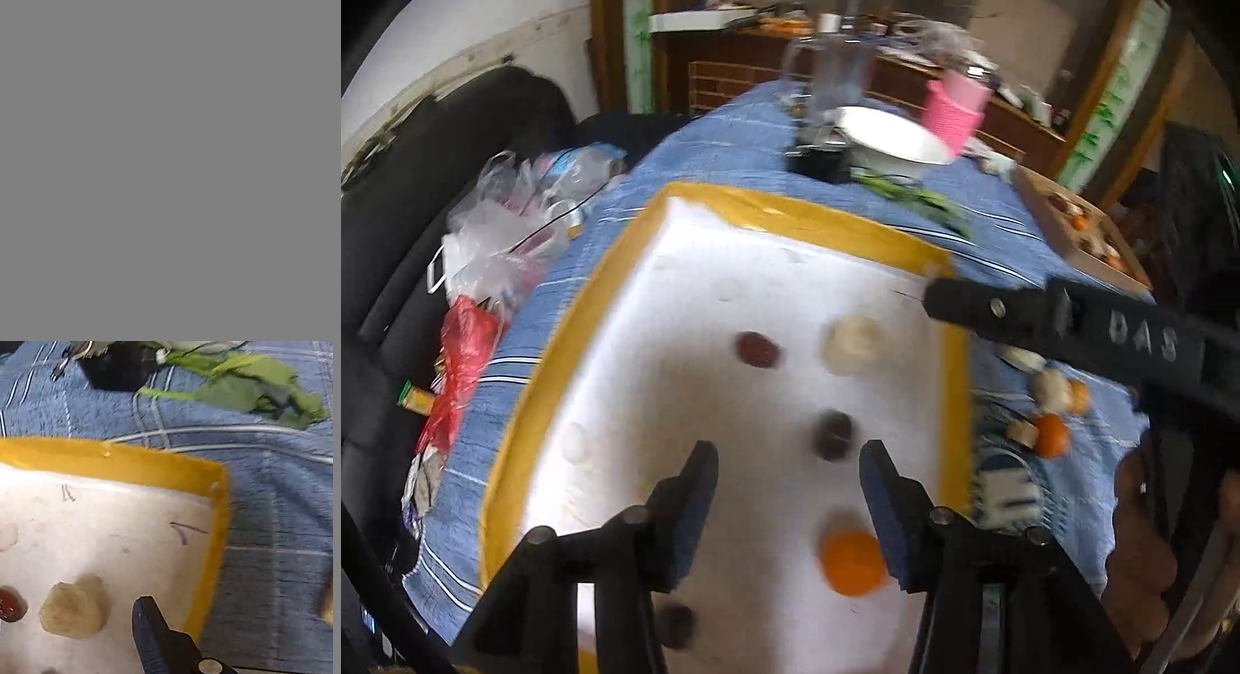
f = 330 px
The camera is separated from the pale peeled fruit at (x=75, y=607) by 16cm.
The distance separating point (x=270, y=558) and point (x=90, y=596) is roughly 10cm.
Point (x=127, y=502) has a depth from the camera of 22cm.
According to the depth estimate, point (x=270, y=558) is 18cm from the camera.
